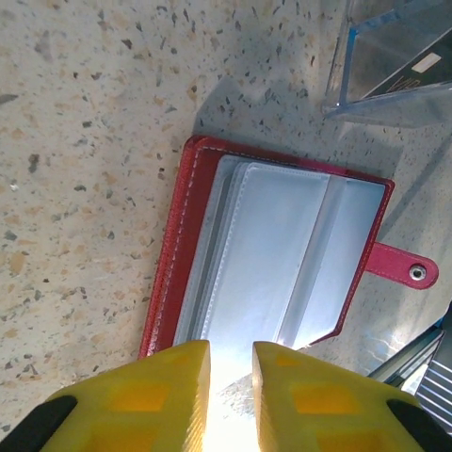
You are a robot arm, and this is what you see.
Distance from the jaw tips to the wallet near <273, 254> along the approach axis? 5.4 cm
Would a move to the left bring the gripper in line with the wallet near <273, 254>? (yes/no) no
